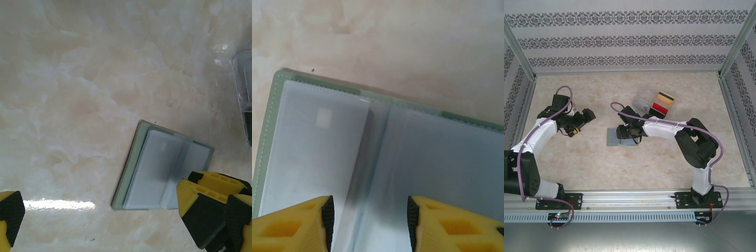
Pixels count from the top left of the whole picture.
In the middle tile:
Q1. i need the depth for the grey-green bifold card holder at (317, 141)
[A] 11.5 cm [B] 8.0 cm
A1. A

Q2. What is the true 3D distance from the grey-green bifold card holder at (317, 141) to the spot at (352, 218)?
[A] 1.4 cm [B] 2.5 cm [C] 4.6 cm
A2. C

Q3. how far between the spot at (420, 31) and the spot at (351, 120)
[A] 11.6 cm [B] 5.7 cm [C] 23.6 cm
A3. B

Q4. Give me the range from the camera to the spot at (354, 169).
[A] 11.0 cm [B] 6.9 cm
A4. A

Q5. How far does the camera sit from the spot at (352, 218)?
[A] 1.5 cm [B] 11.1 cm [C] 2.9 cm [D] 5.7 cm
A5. B

